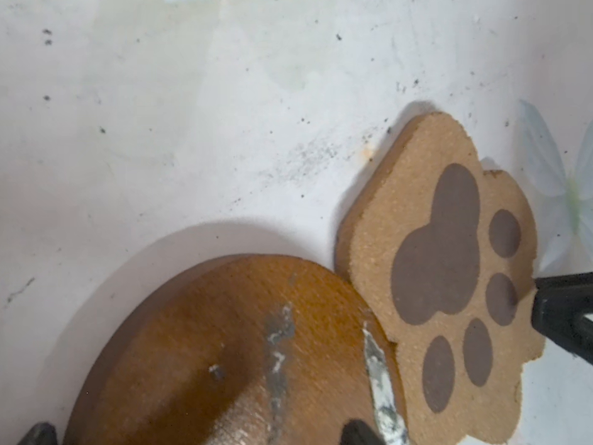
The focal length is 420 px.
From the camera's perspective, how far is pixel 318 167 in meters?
0.148

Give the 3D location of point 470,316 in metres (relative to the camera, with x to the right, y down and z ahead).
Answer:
(0.066, 0.034, 0.189)

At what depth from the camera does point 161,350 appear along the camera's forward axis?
9.6 centimetres

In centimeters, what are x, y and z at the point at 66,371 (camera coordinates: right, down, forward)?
(-5.4, 3.3, 9.2)

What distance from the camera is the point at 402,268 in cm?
16.4

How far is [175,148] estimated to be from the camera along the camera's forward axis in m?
0.113

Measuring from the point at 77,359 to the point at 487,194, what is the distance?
175mm

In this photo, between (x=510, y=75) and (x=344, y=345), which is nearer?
(x=344, y=345)

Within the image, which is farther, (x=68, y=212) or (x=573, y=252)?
(x=573, y=252)

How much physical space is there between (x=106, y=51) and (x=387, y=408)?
5.20 inches

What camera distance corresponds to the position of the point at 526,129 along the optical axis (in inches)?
9.53

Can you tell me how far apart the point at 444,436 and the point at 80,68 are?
172mm

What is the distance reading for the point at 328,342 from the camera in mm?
132

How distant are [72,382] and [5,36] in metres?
0.078

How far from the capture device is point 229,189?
12.4 centimetres

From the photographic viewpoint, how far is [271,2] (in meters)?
0.138

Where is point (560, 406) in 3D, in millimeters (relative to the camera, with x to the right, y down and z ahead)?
(125, 84, 248)

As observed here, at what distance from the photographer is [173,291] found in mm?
104

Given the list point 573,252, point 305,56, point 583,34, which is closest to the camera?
point 305,56

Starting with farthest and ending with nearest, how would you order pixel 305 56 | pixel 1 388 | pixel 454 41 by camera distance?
pixel 454 41 → pixel 305 56 → pixel 1 388

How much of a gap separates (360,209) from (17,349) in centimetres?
11.2

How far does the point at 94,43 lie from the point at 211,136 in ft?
0.130
